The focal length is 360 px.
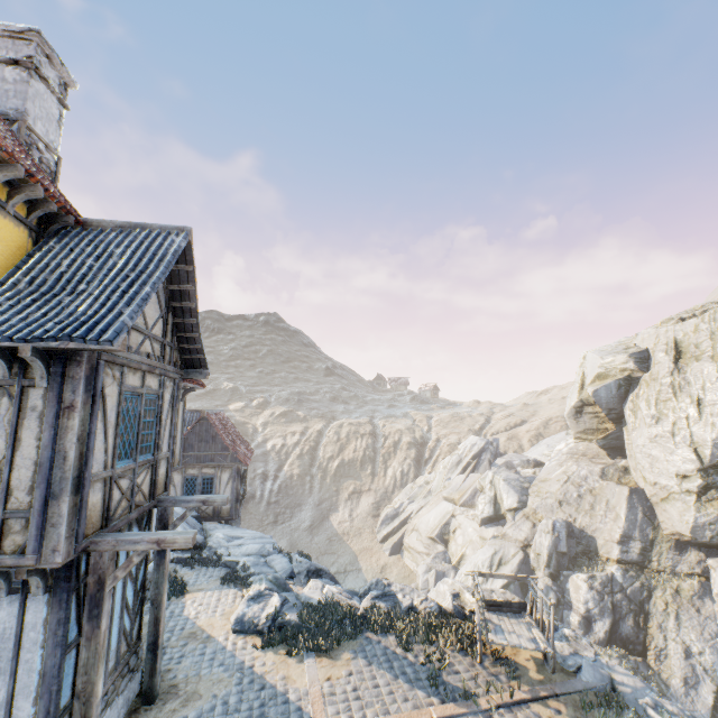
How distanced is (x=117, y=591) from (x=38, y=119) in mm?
10667

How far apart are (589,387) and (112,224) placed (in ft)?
112

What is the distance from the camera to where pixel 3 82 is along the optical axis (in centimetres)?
808

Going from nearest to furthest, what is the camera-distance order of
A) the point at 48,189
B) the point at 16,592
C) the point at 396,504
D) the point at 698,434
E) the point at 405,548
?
the point at 16,592, the point at 48,189, the point at 698,434, the point at 405,548, the point at 396,504

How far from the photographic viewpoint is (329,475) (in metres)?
50.1

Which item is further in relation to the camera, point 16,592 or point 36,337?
point 16,592

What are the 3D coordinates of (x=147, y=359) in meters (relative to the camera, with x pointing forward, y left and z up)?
(7.38, 4.35, -0.01)

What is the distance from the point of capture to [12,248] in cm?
620

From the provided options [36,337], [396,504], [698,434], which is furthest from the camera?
[396,504]

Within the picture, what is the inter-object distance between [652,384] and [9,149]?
33742 millimetres

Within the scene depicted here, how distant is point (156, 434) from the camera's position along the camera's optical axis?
793cm

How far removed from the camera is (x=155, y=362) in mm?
7770

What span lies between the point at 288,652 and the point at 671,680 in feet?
71.8

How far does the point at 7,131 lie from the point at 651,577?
33460mm

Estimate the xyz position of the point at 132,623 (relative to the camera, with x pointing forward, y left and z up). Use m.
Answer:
(7.52, 4.74, -5.54)

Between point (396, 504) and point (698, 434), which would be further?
point (396, 504)

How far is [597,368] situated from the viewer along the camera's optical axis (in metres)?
30.5

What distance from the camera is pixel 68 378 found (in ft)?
17.4

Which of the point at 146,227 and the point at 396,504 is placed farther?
the point at 396,504

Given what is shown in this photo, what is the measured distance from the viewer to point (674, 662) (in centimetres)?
1869

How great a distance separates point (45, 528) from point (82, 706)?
8.90 feet

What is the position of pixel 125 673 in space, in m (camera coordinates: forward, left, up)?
(7.23, 4.71, -6.34)

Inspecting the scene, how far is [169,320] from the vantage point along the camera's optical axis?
8.65 m
